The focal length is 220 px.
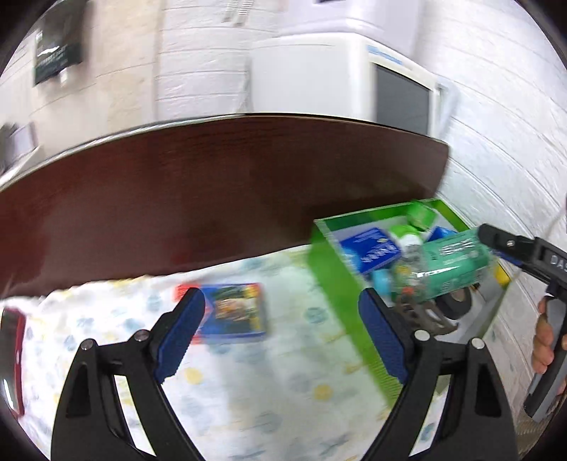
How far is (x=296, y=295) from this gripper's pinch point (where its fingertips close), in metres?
0.113

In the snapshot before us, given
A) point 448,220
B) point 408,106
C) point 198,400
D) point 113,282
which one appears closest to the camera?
point 198,400

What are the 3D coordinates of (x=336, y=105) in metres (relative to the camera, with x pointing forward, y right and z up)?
(0.239, 0.067, 0.163)

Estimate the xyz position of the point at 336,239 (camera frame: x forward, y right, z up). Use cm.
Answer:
(26.3, 6.4, -0.9)

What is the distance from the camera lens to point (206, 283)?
213 millimetres

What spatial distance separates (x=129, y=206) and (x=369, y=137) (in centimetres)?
23.2

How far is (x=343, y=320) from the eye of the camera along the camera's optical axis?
0.687ft

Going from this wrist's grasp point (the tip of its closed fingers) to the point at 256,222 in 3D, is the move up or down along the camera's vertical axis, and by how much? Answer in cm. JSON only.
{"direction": "up", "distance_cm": 4.4}

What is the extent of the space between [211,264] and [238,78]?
595mm

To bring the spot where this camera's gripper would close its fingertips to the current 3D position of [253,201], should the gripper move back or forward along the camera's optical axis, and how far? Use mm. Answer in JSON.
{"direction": "forward", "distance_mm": 63}

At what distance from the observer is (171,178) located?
14.6cm

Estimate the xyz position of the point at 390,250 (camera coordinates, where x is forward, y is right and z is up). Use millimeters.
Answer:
(255, 136, -24)

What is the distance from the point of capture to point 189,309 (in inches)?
3.55

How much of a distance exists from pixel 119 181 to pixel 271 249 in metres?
0.174

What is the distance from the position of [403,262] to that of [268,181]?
0.172 metres

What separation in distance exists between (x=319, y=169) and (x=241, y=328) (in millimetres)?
166

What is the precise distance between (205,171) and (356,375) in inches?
9.11

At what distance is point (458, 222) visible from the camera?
29.5cm

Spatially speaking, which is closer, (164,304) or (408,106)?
(164,304)

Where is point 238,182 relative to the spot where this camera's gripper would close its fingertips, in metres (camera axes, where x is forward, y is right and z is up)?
(0.044, -0.038, 0.076)

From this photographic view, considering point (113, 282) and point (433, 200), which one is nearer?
point (113, 282)

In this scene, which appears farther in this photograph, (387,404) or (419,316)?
(419,316)

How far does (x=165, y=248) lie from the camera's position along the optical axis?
185 millimetres

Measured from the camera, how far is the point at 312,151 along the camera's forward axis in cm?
18.3

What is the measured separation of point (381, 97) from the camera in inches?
8.77

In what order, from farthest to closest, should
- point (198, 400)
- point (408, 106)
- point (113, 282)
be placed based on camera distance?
point (408, 106) > point (113, 282) > point (198, 400)

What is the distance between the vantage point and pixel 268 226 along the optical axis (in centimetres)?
22.3
